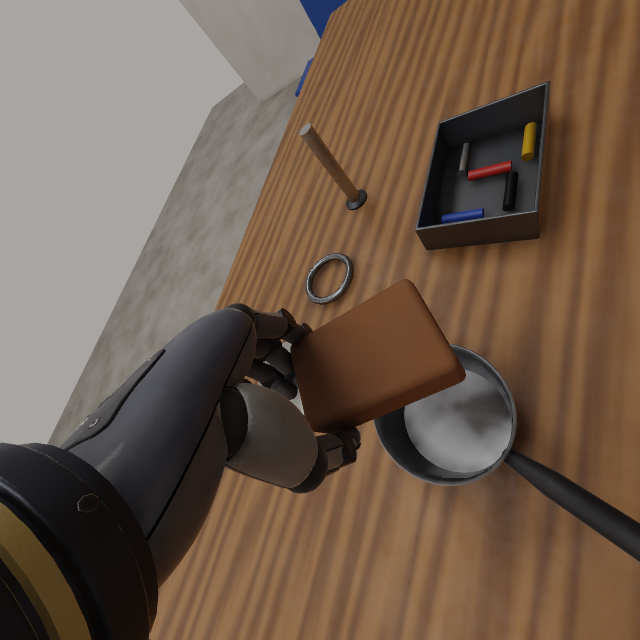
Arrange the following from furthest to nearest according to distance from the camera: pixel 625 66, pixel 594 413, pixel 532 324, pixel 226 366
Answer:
1. pixel 625 66
2. pixel 532 324
3. pixel 594 413
4. pixel 226 366

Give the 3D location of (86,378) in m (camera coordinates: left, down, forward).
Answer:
(2.935, 0.735, 3.647)

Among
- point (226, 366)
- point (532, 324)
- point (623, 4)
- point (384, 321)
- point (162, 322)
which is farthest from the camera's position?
point (162, 322)

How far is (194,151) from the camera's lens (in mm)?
4644

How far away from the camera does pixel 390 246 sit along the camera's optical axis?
549mm

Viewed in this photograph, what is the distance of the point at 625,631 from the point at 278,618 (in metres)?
0.396

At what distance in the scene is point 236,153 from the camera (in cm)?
349.9

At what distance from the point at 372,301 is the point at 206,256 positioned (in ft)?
9.989

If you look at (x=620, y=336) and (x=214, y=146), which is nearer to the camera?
(x=620, y=336)

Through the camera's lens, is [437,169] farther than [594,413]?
Yes

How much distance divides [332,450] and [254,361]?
3.31 inches

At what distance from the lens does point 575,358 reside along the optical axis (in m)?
0.331

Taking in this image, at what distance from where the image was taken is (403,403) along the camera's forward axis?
163 mm

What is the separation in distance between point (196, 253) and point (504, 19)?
9.884ft

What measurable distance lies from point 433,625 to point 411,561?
0.056 metres

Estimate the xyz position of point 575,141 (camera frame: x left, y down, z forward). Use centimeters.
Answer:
(-37.0, -25.9, 42.1)

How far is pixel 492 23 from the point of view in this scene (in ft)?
2.005

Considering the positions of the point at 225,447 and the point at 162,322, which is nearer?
the point at 225,447

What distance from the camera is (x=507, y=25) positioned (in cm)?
58.4

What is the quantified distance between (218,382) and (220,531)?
59.3 cm

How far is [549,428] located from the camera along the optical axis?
12.66 inches

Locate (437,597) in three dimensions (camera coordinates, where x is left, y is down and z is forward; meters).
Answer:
(-0.131, 0.310, 0.324)

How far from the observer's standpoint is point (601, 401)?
305mm
